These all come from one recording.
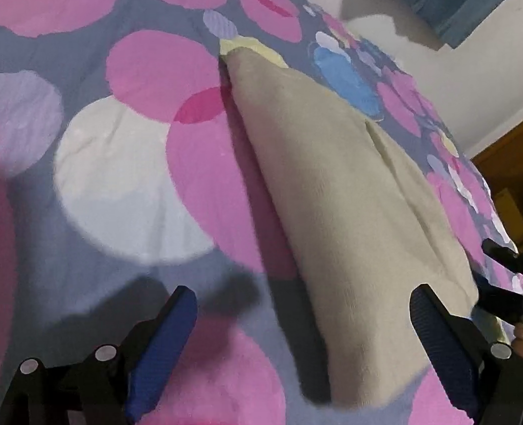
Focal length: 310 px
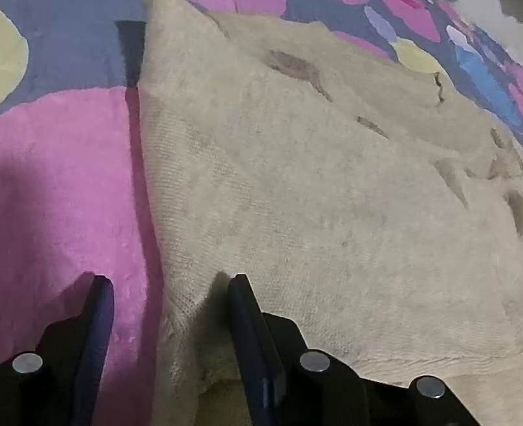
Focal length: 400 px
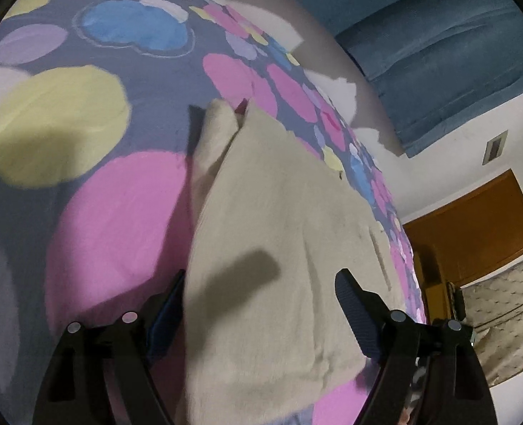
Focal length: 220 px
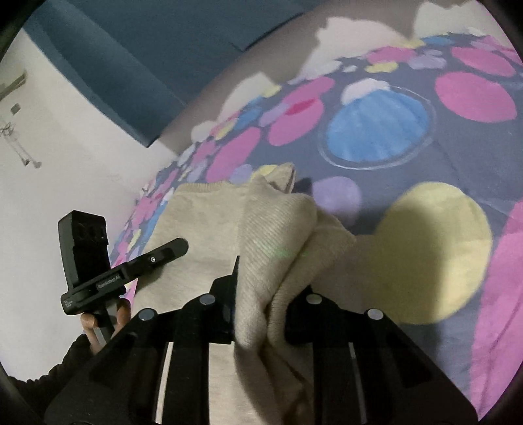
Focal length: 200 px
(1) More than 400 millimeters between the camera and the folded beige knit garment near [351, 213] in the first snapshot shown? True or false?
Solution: False
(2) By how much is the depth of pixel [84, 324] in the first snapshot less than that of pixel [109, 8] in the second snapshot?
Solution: 82 millimeters
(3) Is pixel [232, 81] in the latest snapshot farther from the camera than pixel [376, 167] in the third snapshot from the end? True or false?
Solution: True
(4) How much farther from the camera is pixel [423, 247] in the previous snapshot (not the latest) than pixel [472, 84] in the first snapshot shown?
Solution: 634 millimeters
